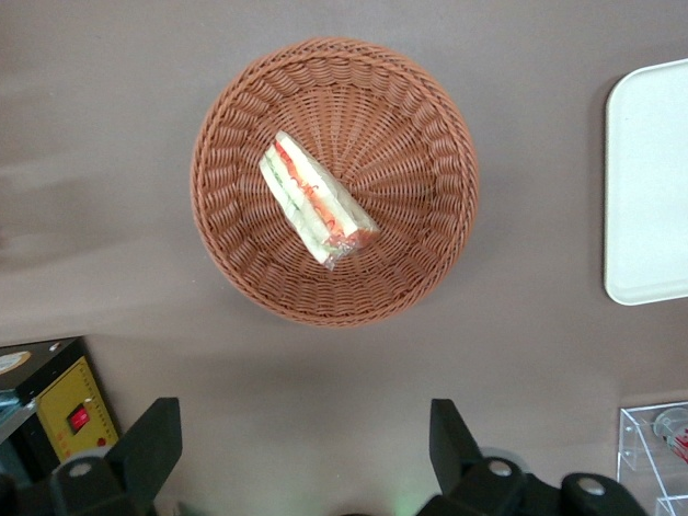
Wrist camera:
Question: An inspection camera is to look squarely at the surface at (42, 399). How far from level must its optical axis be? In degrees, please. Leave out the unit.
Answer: 2

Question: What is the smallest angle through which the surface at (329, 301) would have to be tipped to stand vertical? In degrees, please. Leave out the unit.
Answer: 34

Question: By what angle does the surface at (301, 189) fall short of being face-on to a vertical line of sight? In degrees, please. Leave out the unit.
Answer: 45

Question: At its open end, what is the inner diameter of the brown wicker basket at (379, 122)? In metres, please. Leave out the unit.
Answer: 0.272

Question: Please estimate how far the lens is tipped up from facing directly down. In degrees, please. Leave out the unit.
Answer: 18

